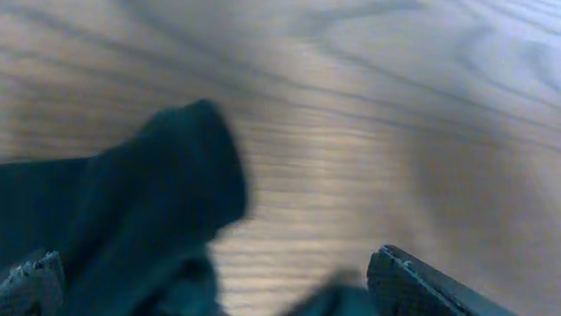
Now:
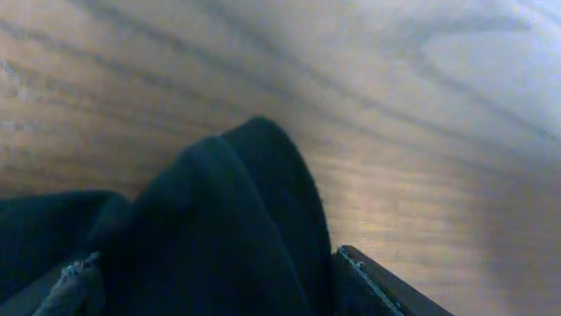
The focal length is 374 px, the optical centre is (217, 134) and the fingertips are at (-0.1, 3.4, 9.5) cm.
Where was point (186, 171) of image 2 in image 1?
[151, 135]
